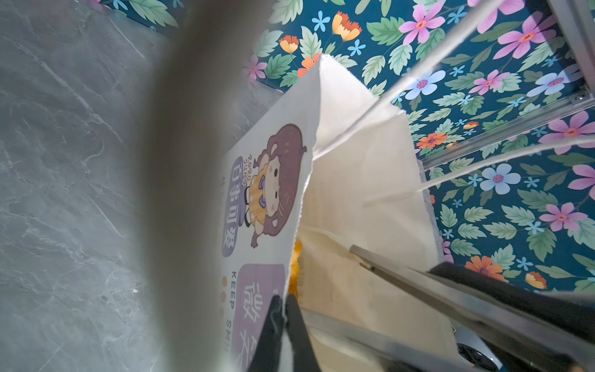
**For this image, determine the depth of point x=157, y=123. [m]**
About 0.338 meters

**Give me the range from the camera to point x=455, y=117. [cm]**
About 59.6 centimeters

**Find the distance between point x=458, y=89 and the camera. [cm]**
About 51.3 centimeters

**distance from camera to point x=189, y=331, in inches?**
About 11.0 inches

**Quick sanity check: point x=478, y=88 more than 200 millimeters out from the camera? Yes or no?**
Yes

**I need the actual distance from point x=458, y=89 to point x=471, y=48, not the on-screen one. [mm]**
About 112 millimeters

